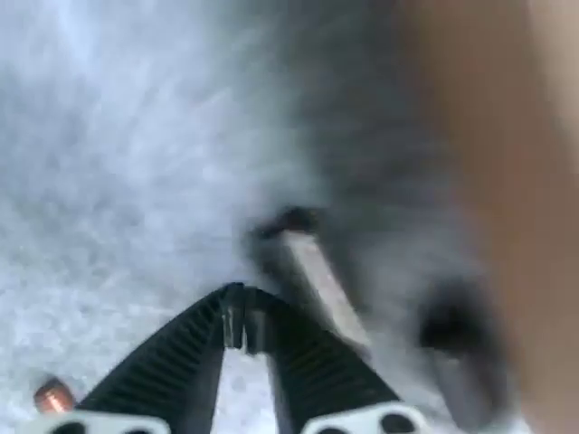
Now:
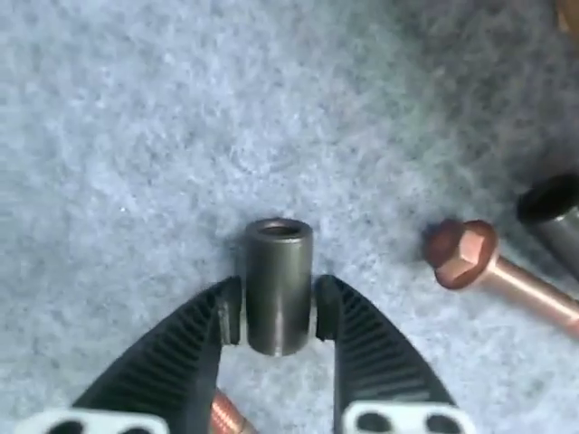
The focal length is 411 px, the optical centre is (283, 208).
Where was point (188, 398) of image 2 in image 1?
on the gripper
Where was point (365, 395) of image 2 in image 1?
on the gripper
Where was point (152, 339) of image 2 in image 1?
on the gripper
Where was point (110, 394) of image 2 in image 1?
on the gripper
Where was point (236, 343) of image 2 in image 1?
on the gripper
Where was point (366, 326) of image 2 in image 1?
on the gripper
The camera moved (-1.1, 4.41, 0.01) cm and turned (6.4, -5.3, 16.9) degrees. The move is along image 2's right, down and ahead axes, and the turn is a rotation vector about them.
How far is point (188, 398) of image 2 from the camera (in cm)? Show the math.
In image 1: it moves with the camera, so can't triangulate
Depth ≈ 8.3 cm
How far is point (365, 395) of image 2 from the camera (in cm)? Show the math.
In image 1: it moves with the camera, so can't triangulate
Depth ≈ 8.2 cm
